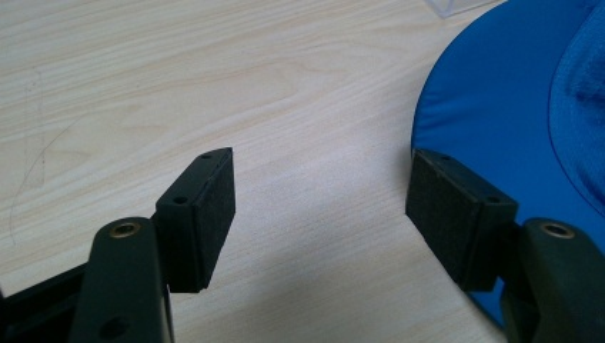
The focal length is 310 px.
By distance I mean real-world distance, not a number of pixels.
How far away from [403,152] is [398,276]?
59 millimetres

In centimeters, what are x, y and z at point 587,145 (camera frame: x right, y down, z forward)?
(12.7, -1.2, 13.8)

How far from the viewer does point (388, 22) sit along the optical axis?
0.641 ft

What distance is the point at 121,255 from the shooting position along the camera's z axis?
0.06 meters

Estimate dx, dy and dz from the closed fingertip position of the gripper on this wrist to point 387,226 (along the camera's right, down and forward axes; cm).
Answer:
(3.2, 2.9, 2.8)

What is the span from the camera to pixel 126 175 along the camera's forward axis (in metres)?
0.15

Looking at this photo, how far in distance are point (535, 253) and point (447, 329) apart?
2.75 inches

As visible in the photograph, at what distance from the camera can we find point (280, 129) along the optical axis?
0.16m

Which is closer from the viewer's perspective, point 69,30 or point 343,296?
point 343,296

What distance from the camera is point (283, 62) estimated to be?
0.18 meters

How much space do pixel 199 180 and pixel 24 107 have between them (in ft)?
0.55

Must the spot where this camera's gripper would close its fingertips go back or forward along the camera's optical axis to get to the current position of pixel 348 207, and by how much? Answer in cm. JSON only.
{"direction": "forward", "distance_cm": 3.2}

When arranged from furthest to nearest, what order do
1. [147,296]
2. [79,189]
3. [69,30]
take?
[69,30] > [79,189] > [147,296]

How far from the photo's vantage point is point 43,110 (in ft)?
0.57

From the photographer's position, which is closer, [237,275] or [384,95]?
[237,275]

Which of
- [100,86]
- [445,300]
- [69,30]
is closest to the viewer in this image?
[445,300]

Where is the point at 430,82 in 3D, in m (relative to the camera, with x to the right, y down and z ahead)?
(0.052, -0.037, 0.126)

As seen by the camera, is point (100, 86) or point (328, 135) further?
point (100, 86)

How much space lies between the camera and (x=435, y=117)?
129 millimetres

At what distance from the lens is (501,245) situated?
0.07 meters

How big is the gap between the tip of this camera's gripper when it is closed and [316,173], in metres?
0.04

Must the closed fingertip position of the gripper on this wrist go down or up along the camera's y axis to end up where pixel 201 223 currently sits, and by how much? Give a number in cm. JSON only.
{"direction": "down", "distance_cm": 1.7}

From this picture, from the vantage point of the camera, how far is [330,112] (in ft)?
0.54

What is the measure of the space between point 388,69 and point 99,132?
16.4 cm

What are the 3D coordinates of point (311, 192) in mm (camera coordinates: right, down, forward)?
(4, 9, 144)

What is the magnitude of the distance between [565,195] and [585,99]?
0.05 m
